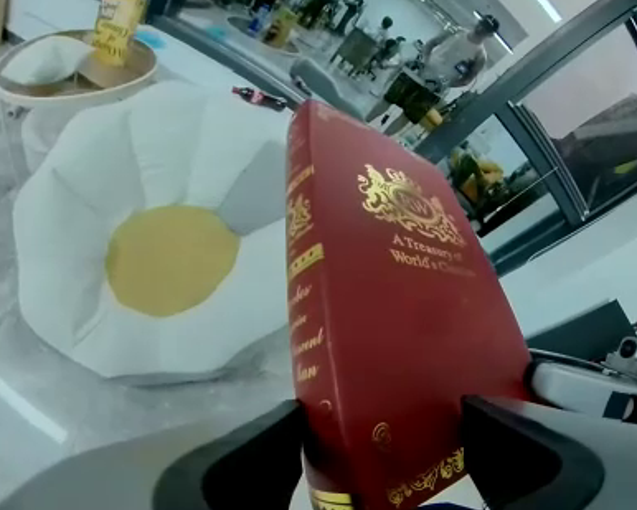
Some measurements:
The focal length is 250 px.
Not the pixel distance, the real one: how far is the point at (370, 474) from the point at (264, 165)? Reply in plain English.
Around 88.1 centimeters, point to point.
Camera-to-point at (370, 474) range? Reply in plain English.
About 7.7 centimeters from the camera.
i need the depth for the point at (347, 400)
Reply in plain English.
It's 9.0 centimeters away.
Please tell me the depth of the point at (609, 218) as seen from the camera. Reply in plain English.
It's roughly 77.1 centimeters from the lens.
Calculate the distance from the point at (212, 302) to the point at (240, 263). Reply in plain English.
~15.1 centimeters
